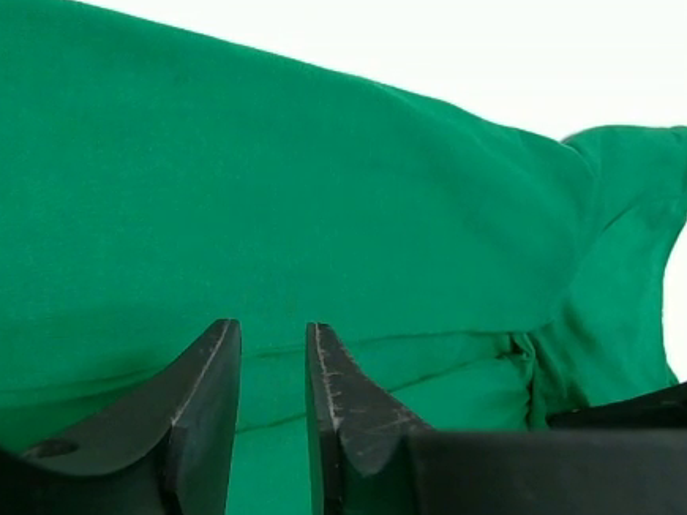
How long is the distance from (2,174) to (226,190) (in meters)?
0.069

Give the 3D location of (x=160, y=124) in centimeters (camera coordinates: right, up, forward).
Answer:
(-5.5, 4.0, 18.2)

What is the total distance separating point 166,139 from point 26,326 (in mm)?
67

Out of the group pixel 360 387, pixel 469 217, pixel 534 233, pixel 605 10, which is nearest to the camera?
pixel 360 387

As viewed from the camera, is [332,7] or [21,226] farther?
[332,7]

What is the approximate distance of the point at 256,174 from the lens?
208mm

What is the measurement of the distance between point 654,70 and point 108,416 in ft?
1.555

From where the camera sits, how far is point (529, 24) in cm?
33.2

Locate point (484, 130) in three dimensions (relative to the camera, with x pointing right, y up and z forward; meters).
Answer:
(0.064, 0.059, 0.293)

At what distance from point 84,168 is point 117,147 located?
1.2 cm

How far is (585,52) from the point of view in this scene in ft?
1.241

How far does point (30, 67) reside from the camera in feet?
0.507

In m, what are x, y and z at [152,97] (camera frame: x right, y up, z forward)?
(-0.056, 0.047, 0.179)

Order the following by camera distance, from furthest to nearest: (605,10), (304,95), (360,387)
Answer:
(605,10) → (304,95) → (360,387)

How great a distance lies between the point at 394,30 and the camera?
0.257 m

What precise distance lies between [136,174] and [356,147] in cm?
9.0

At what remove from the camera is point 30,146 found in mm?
156

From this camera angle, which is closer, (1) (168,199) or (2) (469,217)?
(1) (168,199)

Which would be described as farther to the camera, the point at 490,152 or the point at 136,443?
the point at 490,152

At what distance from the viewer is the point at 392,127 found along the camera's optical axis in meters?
0.248

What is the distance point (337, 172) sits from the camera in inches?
9.18

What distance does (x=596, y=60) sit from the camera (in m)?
0.389

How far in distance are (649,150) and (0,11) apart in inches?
15.29
